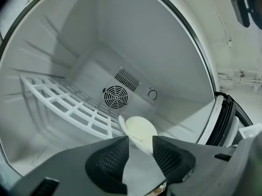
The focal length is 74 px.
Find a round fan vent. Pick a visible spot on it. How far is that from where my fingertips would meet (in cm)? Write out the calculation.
Where the fingertips would meet: pixel (146, 132), depth ≈ 11.0 cm
Round fan vent: pixel (115, 96), depth ≈ 24.8 cm
Ahead = object depth - fingertip depth = 24.8 - 11.0 = 13.8 cm
Right of the fingertips ≈ -9.7 cm
Down from the fingertips ≈ -6.1 cm
Total distance = sqrt(ahead^2 + right^2 + down^2) = sqrt(13.8^2 + (-9.7)^2 + (-6.1)^2) = 17.9 cm
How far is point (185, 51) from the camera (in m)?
0.109
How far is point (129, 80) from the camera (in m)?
0.268
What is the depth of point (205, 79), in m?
0.132
